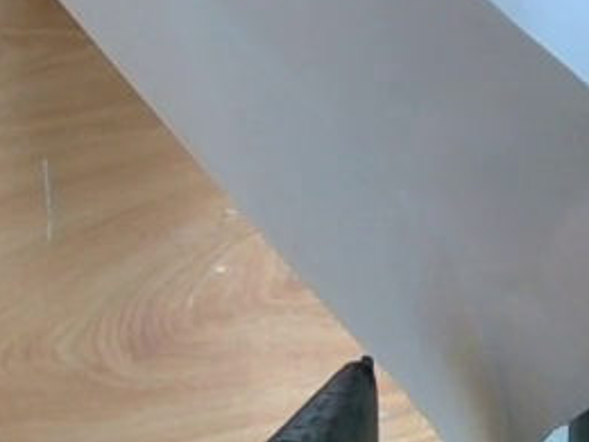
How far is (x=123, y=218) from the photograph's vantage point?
1.011 feet

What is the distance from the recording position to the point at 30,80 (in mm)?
295

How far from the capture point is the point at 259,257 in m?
0.324

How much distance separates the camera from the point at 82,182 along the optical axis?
0.303m

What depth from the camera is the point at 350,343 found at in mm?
338

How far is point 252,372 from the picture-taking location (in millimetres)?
328

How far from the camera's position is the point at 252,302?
325 millimetres

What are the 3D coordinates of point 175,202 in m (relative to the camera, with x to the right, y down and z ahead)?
(-0.035, -0.005, 0.313)

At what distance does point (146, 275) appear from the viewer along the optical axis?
31.2cm

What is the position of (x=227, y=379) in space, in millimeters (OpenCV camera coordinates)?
(-20, 52, 325)

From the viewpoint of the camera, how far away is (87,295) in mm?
308
